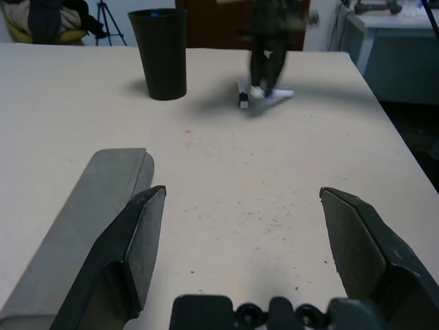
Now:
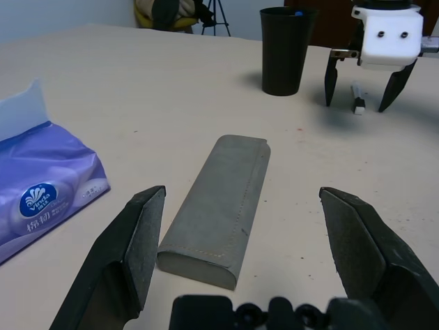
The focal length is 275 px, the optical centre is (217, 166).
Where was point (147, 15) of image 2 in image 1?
[24, 29]
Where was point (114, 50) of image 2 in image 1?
out of view
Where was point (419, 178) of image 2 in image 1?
[300, 160]
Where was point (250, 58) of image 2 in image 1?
[137, 65]
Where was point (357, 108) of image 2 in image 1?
[241, 103]
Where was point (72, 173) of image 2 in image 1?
out of view
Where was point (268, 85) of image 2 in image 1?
[154, 90]
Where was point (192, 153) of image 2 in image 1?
[67, 178]
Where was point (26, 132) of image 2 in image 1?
out of view
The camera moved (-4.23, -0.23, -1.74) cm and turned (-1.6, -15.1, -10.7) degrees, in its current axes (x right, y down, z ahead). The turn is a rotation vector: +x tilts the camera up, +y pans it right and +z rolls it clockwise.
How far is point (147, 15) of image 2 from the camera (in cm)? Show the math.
In image 1: (24, 29)
Lens distortion: small
Corrected for the turn = (24, 29) rotated by (1.6, 15.1, 10.7) degrees = (140, 13)
Shift in x = 140 − 147 = -7 px, too small to triangulate
Depth by eye ≈ 150.9 cm
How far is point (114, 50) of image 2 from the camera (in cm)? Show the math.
In image 1: out of view, so can't triangulate
Depth by eye ≈ 68.2 cm
